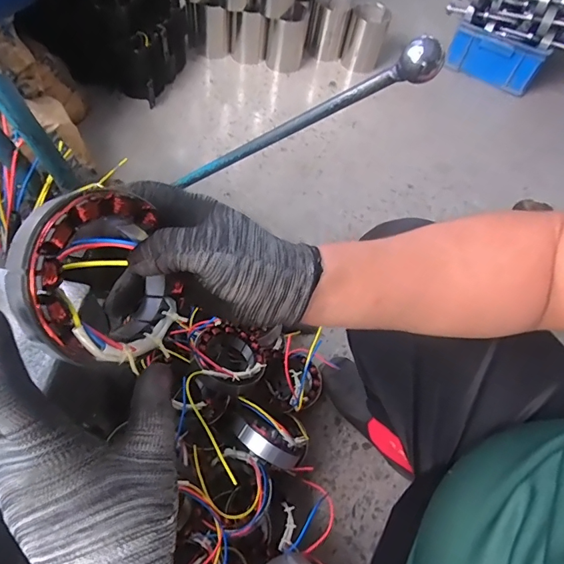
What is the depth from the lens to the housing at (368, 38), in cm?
138.8
